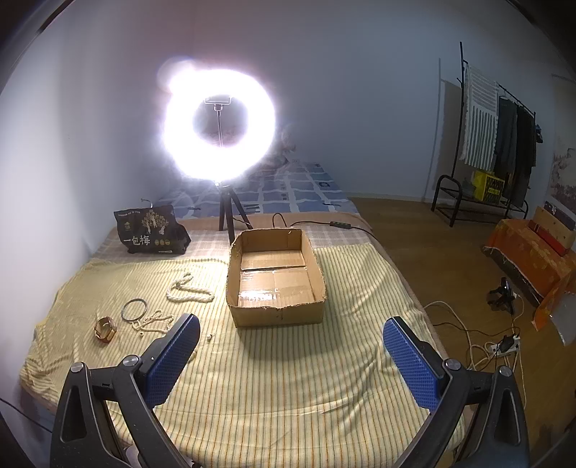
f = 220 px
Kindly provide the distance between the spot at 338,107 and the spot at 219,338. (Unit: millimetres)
About 1850 mm, straight-line.
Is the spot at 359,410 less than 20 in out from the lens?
Yep
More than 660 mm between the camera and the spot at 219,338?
Nope
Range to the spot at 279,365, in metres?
The depth is 0.326 m.
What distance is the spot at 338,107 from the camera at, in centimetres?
Depth: 152.2 cm.
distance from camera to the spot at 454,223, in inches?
Roughly 62.3 in.
